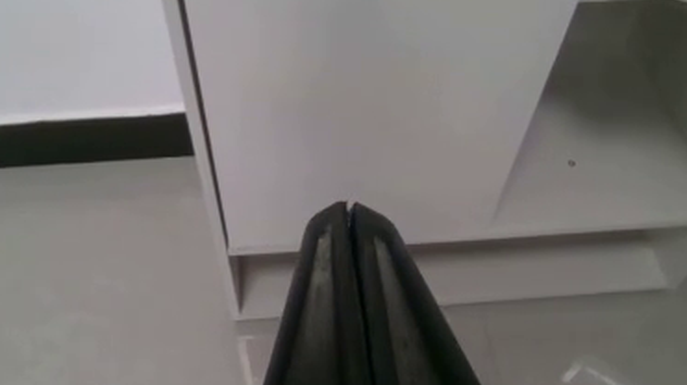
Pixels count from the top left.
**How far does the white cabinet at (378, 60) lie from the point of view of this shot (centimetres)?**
34.8 cm.

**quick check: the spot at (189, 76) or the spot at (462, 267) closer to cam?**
The spot at (189, 76).

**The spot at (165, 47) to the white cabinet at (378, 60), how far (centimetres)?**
31.3 cm.

